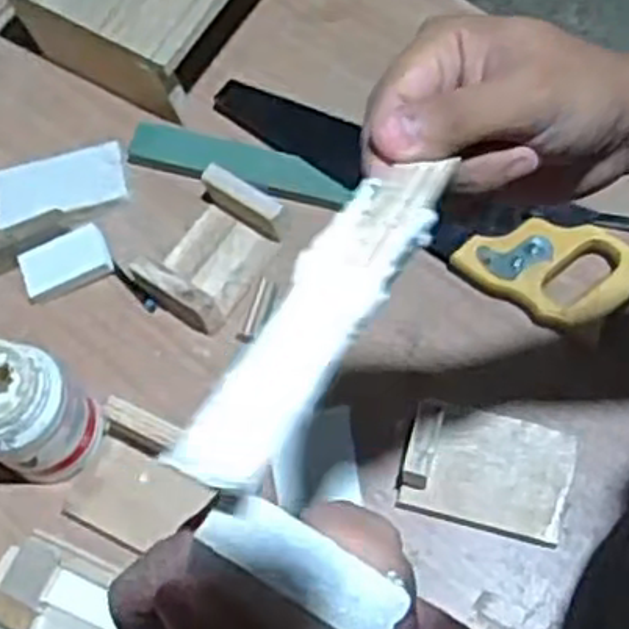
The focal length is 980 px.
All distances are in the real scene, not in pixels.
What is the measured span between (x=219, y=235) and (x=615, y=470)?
1.252ft

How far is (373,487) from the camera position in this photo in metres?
0.760

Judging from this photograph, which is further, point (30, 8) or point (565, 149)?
point (30, 8)

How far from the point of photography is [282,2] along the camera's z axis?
37.45 inches

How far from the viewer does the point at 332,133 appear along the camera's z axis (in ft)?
2.843

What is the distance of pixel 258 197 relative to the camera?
0.819 metres

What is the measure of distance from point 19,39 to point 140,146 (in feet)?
0.647

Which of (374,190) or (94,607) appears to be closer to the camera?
(374,190)

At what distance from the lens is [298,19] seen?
94.5cm

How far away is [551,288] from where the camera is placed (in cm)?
78.4

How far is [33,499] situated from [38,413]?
111 mm

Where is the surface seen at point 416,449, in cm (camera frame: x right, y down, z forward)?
(7.5, 9.7, 70.8)

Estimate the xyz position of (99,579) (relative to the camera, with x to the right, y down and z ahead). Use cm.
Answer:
(-15.3, 19.0, 73.0)

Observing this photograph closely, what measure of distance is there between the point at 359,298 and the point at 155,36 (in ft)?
1.987

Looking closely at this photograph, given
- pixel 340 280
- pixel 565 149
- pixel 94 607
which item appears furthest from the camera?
pixel 94 607

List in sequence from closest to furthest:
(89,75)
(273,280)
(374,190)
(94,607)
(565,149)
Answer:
(374,190)
(565,149)
(94,607)
(273,280)
(89,75)

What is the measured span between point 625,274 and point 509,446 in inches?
6.64

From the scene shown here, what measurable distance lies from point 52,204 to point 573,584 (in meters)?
0.530

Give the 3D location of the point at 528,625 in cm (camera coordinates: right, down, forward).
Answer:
(15.4, 22.3, 70.0)

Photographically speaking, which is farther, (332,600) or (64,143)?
(64,143)

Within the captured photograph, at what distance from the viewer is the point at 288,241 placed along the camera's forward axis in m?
0.845

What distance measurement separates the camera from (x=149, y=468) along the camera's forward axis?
768 mm

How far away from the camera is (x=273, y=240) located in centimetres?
84.4
